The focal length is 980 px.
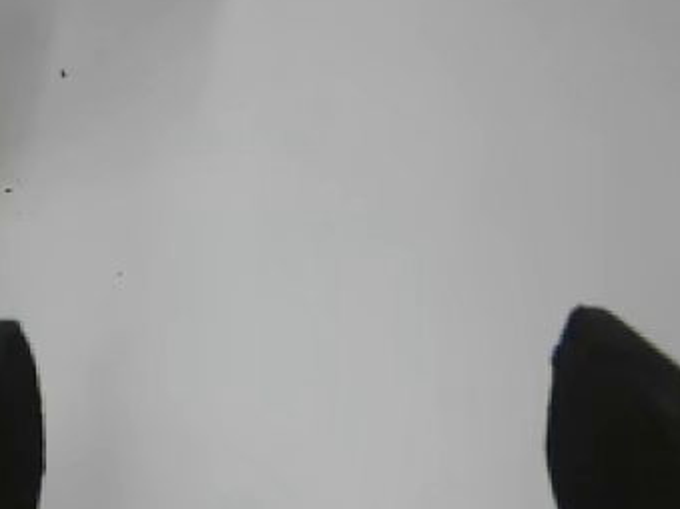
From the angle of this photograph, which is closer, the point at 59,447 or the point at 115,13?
the point at 59,447

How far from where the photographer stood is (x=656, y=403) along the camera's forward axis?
0.316 feet

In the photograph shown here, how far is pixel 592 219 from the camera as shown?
1.260 ft

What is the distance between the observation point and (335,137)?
16.28 inches

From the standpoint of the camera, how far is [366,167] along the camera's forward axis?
404 mm

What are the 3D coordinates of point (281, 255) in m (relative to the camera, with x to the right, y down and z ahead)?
(-0.023, 0.000, 0.383)

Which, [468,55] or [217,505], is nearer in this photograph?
[217,505]

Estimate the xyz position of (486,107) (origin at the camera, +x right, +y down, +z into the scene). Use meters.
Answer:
(0.062, -0.063, 0.418)

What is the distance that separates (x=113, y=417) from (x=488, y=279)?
0.478ft

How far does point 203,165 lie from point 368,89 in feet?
0.262

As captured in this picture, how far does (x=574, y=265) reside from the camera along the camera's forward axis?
0.373 meters

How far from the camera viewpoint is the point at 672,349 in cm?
35.4

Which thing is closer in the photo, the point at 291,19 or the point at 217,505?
the point at 217,505

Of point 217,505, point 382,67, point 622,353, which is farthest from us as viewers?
point 382,67

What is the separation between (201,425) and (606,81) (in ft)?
0.733

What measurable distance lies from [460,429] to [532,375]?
33mm

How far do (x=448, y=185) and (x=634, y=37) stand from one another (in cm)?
11.6

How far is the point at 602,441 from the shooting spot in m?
0.106

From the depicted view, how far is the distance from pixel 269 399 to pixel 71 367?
7.5 cm

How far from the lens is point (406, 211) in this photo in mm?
391

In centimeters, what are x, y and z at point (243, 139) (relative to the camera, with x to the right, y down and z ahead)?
(-4.1, -4.9, 41.5)

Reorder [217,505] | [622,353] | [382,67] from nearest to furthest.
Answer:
[622,353]
[217,505]
[382,67]

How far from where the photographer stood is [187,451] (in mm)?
342
